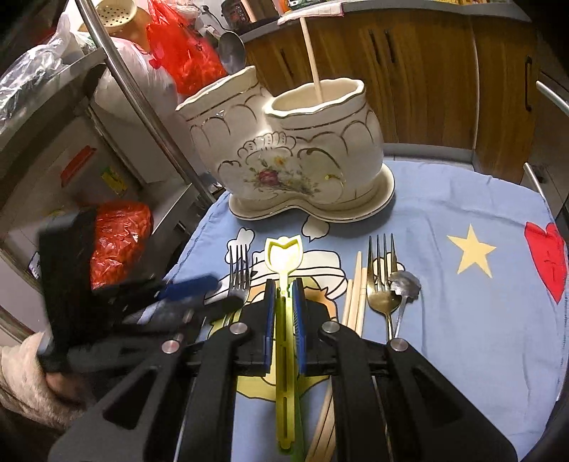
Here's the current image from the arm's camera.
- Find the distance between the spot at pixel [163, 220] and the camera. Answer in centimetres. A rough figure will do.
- Approx. 45 cm
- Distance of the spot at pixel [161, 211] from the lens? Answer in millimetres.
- Approx. 480 mm
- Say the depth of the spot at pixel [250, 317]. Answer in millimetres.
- Approx. 91 mm
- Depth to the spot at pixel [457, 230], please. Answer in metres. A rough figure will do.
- Approx. 0.15 m
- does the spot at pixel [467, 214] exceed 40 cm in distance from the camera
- No
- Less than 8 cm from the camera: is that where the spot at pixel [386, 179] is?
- No
